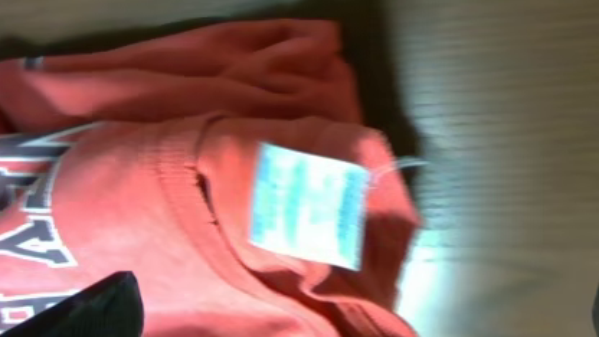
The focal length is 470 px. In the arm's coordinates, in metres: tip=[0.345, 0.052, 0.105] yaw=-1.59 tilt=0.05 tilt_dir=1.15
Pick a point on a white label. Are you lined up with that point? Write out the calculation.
White label: at (308, 187)
Where the gripper would land: (372, 184)
Error right in the picture: about -0.019 m
Error up in the picture: about 0.000 m
Picture right, in the arm's axes = (cos(yaw), sin(yaw)) = (cos(-1.59), sin(-1.59)) = (-0.019, -1.000)
Picture up, in the arm's axes = (-sin(yaw), cos(yaw)) = (1.000, -0.019)
Move = error right * picture right + error up * picture up = -0.019 * (-0.019, -1.000) + 0.000 * (1.000, -0.019) = (0.000, 0.019) m
New position = tip + move = (0.345, 0.052) + (0.000, 0.019) = (0.345, 0.071) m
Distance to move = sqrt(0.000^2 + 0.019^2) = 0.019 m
Lined up (within 0.02 m)? 0.019 < 0.02, so yes
